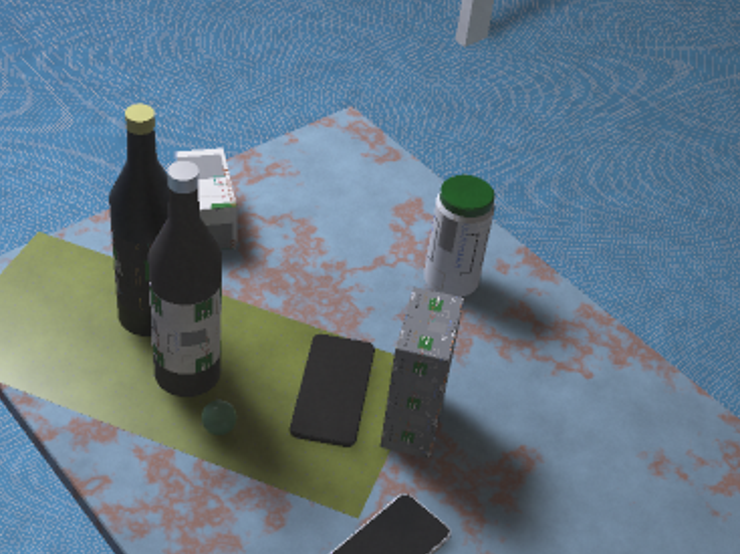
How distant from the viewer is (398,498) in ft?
4.21

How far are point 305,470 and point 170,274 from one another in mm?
261

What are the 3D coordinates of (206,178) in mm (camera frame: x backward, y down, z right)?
(-1523, -125, -207)

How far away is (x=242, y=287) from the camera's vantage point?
149.4 centimetres

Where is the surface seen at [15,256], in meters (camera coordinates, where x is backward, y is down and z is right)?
(-1.495, -0.025, -0.442)

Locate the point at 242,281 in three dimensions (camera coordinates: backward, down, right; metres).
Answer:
(-1.501, 0.005, -0.158)

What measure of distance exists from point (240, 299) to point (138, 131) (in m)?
0.31

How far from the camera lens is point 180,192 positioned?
117.9 cm

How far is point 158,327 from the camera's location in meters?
1.30

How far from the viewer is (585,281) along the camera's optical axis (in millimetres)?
2939

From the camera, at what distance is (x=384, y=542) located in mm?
1241

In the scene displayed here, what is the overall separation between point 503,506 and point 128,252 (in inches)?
19.37

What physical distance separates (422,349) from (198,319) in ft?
0.80

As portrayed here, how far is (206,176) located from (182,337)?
0.993 ft

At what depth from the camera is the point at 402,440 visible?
1.32m

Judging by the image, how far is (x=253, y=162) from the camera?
5.470 ft

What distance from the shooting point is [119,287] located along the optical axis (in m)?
1.38

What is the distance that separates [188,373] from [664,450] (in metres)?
0.54
